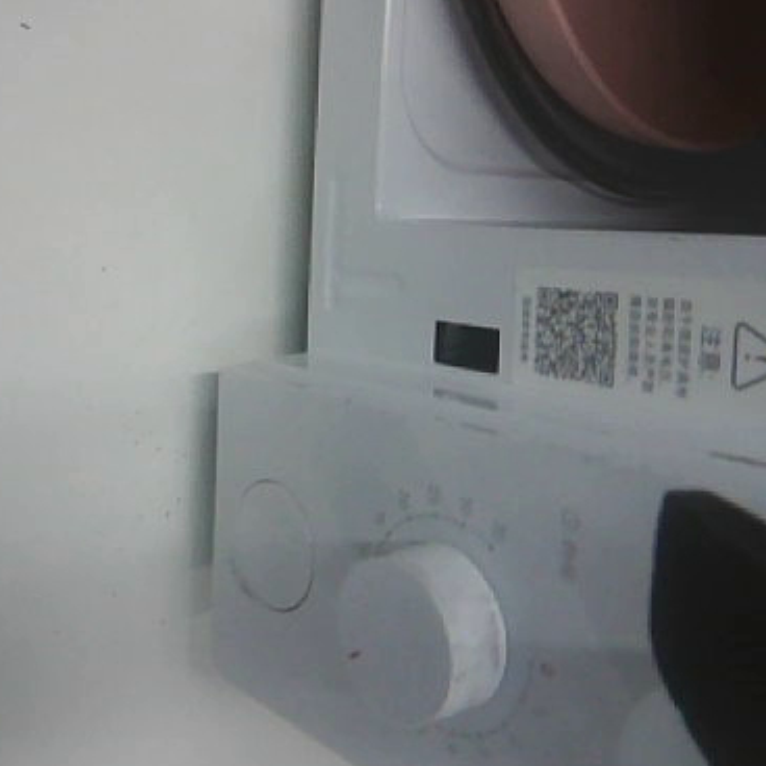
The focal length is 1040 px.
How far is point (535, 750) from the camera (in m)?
0.22
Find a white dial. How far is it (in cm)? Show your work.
Location: (415, 629)
Edge pixels: (344, 657), (499, 610)
Size in the image = sqrt((499 - 344)^2 + (657 - 610)^2) = 162 px
Actual size ≈ 3.8 cm
Depth = focal length * actual size / size in the image = 1040 * 3.8 / 162 = 24.4 cm
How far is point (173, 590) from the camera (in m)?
0.33
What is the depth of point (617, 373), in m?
0.22
